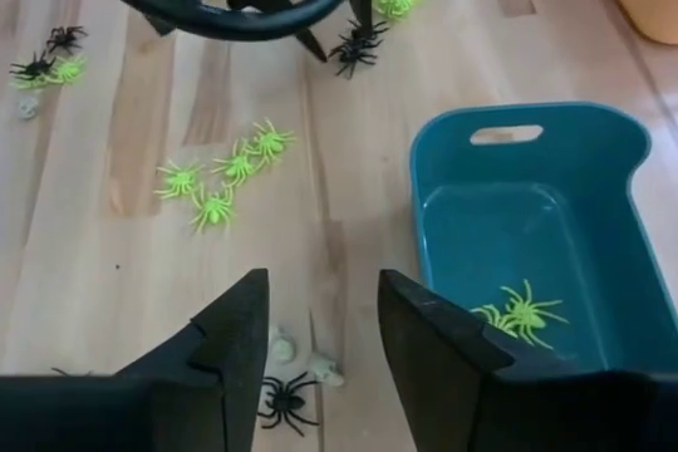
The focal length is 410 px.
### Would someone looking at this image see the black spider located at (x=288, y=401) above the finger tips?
No.

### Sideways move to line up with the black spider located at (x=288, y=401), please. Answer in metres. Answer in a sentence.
Taken left-right from the claw, the black spider located at (x=288, y=401) is located 0.013 m to the left.

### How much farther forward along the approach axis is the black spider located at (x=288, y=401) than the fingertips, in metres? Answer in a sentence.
The forward offset of the black spider located at (x=288, y=401) from the gripper's fingertips along the tool axis is 0.060 m.

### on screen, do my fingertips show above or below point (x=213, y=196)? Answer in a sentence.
In the camera image, the fingertips are below point (x=213, y=196).

